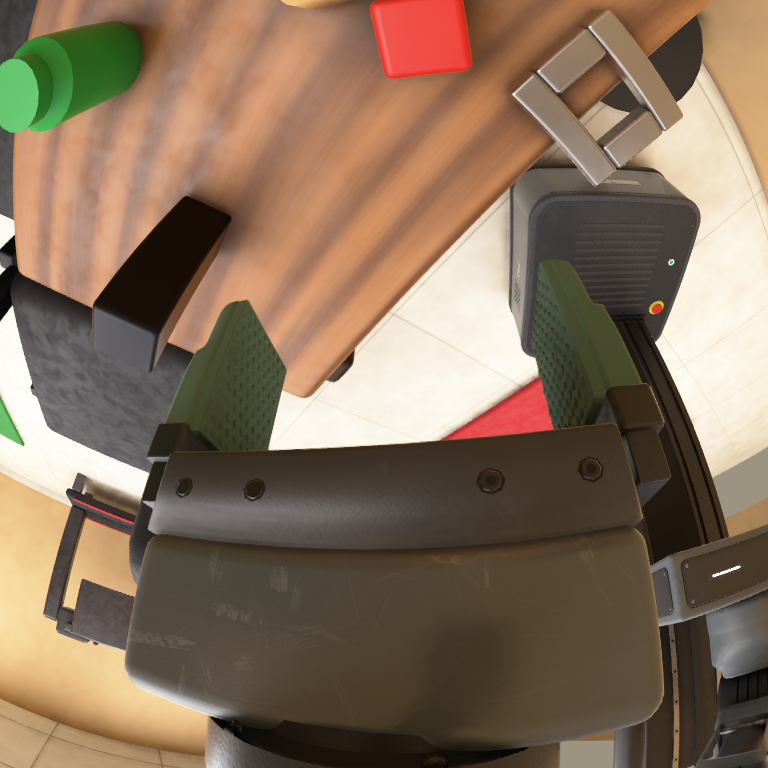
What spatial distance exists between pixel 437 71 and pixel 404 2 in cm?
4.1

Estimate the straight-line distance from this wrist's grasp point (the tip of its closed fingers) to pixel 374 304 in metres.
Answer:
0.203

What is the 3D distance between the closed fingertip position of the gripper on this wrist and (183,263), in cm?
15.9

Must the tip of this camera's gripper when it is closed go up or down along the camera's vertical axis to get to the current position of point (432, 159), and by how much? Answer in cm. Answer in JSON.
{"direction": "up", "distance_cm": 12.6}

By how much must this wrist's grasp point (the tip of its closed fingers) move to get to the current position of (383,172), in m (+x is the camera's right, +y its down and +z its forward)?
(-0.005, -0.120, 0.103)

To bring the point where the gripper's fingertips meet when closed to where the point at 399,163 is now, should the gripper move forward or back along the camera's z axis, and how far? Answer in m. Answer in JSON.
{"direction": "forward", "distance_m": 0.098}

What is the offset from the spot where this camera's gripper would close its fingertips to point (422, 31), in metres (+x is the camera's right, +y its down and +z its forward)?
(0.014, -0.145, -0.001)

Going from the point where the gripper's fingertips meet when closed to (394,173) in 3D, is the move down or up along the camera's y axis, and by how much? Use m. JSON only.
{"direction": "up", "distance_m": 0.120}

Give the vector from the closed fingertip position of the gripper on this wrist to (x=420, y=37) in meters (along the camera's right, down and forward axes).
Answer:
(0.013, -0.143, 0.001)

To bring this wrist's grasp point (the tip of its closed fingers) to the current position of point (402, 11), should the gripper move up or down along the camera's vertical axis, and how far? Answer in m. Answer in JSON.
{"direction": "up", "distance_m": 0.151}

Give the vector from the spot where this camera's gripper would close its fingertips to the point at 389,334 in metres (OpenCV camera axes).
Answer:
(0.015, -0.152, 1.223)

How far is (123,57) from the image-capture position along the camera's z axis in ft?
0.444

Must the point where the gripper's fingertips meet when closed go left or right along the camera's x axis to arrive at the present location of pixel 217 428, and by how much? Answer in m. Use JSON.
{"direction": "left", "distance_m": 0.050}

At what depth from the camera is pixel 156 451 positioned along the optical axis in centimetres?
8.6

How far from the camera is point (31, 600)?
2.767 meters

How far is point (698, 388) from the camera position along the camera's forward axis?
1506mm

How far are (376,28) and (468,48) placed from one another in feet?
0.149

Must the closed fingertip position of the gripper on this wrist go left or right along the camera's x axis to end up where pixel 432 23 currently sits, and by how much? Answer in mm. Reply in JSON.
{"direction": "right", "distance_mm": 19}

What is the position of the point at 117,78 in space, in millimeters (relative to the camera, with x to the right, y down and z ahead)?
(-163, -187, 143)

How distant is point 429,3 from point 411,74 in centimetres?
4.0
